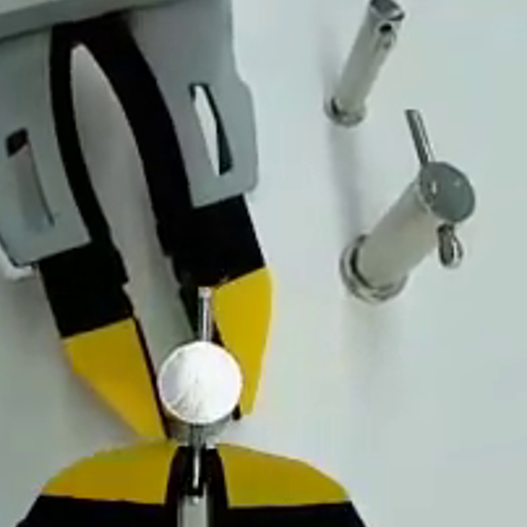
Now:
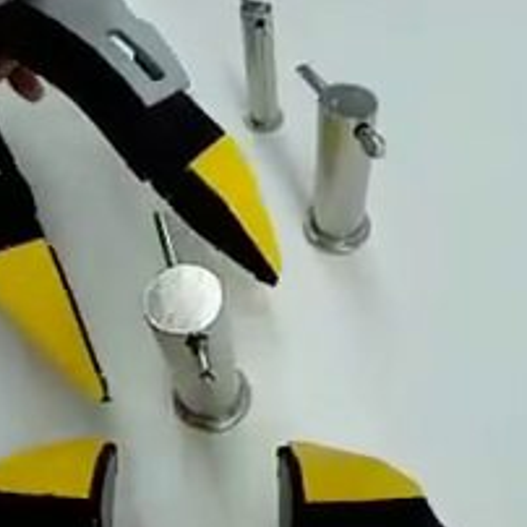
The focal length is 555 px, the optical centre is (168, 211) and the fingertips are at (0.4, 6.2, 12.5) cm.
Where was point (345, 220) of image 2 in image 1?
[384, 273]
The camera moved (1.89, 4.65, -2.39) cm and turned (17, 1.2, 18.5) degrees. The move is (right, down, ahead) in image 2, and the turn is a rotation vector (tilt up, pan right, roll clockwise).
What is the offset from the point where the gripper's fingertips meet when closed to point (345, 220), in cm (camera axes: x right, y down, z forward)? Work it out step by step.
Same point in image 1: (384, 273)
Lens distortion: large, but it mostly cancels out here
Without the rotation = (384, 273) rotated by (-17, -1.2, -18.5) degrees = (420, 369)
Parallax in y = 369 - 220 = 149 px
Pixels from centre = 369 - 211 = 158 px
Depth = (focal length · move down - pixels from centre · move ahead) / parallax = (555 · 4.65 - 158 · (-2.39)) / 149 = (2580.75 - (-377.62)) / 149 = 2958.37 / 149 = 19.9 cm
Right of the camera ≈ 6.6 cm
Down from the camera ≈ 0.3 cm
Offset = (right, down, depth) - fingertips = (6.6, 0.3, 19.9) - (0.4, 6.2, 12.5) = (6.2, -5.9, 7.4) cm
If I closed now, would that point be between the fingertips? no
